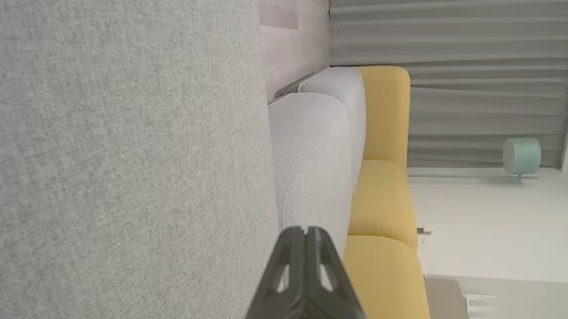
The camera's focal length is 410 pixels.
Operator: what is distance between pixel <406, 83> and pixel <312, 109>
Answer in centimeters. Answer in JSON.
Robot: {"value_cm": 173.0}
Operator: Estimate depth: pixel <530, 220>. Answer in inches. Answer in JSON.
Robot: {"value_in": 97.6}
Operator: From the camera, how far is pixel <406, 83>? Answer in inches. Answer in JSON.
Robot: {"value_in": 109.1}
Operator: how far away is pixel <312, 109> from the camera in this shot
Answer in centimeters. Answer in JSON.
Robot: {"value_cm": 125.1}
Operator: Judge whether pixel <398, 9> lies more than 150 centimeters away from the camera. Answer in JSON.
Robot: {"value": true}
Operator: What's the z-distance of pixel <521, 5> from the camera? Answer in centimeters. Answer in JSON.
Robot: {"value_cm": 322.0}
